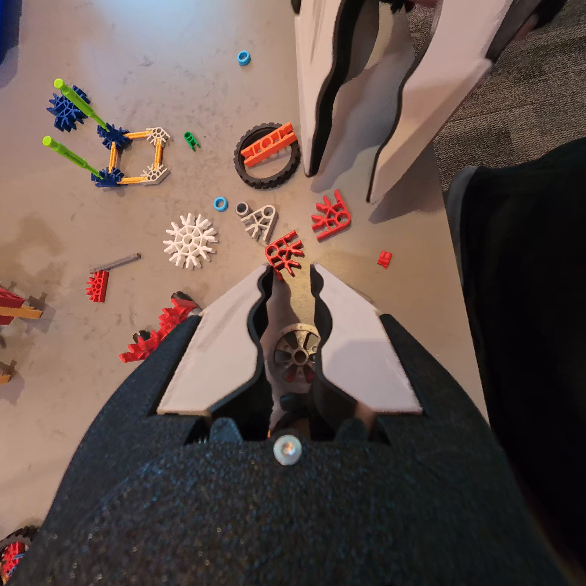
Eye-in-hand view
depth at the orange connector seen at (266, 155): 0.16 meters.
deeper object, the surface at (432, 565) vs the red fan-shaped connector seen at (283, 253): The red fan-shaped connector seen at (283, 253).
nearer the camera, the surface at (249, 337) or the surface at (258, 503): The surface at (258, 503).
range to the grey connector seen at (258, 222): 0.16 meters.
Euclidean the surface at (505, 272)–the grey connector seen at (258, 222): 0.17 meters.
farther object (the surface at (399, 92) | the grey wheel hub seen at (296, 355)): The grey wheel hub seen at (296, 355).
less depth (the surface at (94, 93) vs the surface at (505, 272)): The surface at (505, 272).
